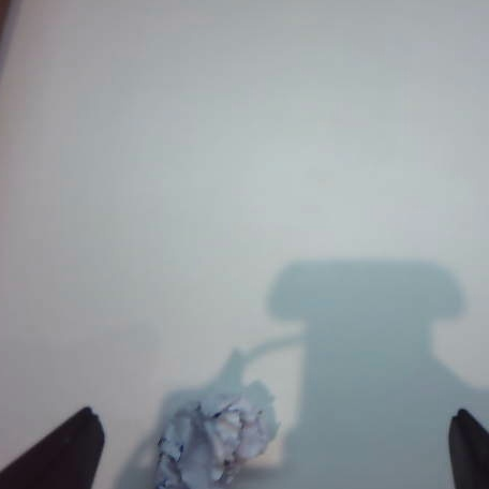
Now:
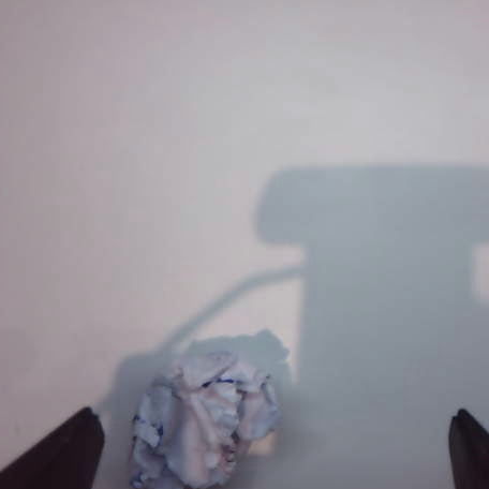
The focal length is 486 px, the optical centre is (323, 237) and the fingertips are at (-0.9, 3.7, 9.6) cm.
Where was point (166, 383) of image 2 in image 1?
[187, 414]
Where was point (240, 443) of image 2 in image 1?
[238, 461]
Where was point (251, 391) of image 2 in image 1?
[249, 420]
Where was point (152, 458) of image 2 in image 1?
[173, 470]
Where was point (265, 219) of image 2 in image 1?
[276, 302]
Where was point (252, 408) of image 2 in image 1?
[249, 434]
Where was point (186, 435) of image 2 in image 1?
[197, 454]
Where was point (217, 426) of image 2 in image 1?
[224, 444]
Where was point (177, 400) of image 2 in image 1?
[194, 427]
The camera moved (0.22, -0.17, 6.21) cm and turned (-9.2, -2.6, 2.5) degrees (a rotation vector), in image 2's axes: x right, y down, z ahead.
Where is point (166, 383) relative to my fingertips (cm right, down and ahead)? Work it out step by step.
Same point in image 1: (187, 414)
Lens distortion: small
Without the rotation = (187, 414) rotated by (9.2, 2.6, -2.5) degrees = (222, 333)
Shift in x = 222 - 166 = 56 px
Pixels from centre = 222 - 323 = -101 px
Depth = (focal length * move right - pixels from centre * move ahead) / shift = (486 * 0.22 - (-101) * 6.21) / 56 = (106.92 - (-627.21)) / 56 = 734.13 / 56 = 13.1 cm
Right of the camera = (x - centre x) * depth / focal length = (166 - 323) * 13.1 / 486 = -4.2 cm
Down from the camera = (y - centre y) * depth / focal length = (383 - 237) * 13.1 / 486 = 3.9 cm
From the fingertips = (right, down, depth) - fingertips = (-4.2, 3.9, 13.1) - (-0.9, 3.7, 9.6) = (-3.3, 0.2, 3.5) cm
Between the fingers? no
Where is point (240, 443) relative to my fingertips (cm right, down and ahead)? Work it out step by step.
Same point in image 1: (238, 461)
Lens distortion: small
Without the rotation = (238, 461) rotated by (9.2, 2.6, -2.5) degrees = (272, 374)
Shift in y = 374 - 443 = -69 px
Pixels from centre = 374 - 237 = 137 px
Depth = (focal length * move down - pixels from centre * move ahead) / shift = (486 * (-0.17) - 137 * 6.21) / (-69) = (-82.62 - 850.77) / (-69) = -933.39 / (-69) = 13.5 cm
Right of the camera = (x - centre x) * depth / focal length = (240 - 323) * 13.5 / 486 = -2.3 cm
Down from the camera = (y - centre y) * depth / focal length = (443 - 237) * 13.5 / 486 = 5.7 cm
From the fingertips = (right, down, depth) - fingertips = (-2.3, 5.7, 13.5) - (-0.9, 3.7, 9.6) = (-1.4, 2.0, 3.9) cm
Between the fingers? no
